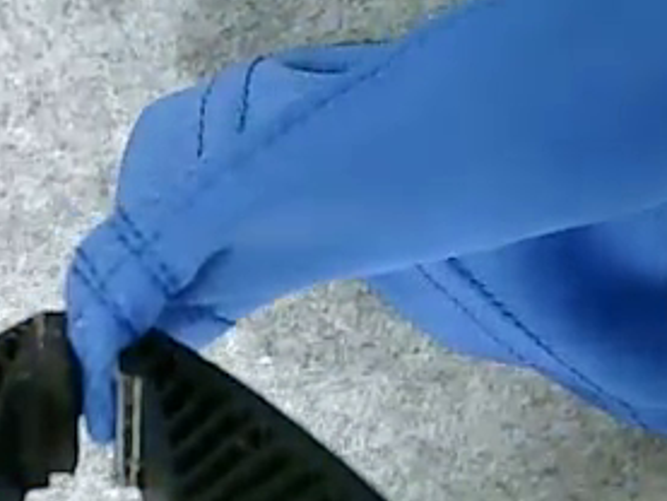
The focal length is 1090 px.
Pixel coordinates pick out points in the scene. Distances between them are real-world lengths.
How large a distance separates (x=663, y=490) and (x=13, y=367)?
17.7cm

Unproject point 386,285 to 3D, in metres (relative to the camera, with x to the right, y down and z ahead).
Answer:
(0.010, 0.006, 0.209)

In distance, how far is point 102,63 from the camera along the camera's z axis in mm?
184

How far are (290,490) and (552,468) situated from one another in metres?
0.157

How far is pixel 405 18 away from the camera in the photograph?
0.191m

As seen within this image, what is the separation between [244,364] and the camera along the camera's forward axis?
0.730ft

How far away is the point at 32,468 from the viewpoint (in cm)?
11.9

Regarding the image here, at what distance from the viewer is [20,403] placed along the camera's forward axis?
11.5 centimetres

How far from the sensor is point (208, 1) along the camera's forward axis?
0.597 feet

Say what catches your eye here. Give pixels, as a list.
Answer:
- blue shirt (473, 162)

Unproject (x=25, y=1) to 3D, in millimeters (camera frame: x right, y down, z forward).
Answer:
(-51, -42, 176)

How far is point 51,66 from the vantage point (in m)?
0.183

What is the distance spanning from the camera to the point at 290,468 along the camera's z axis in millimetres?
105
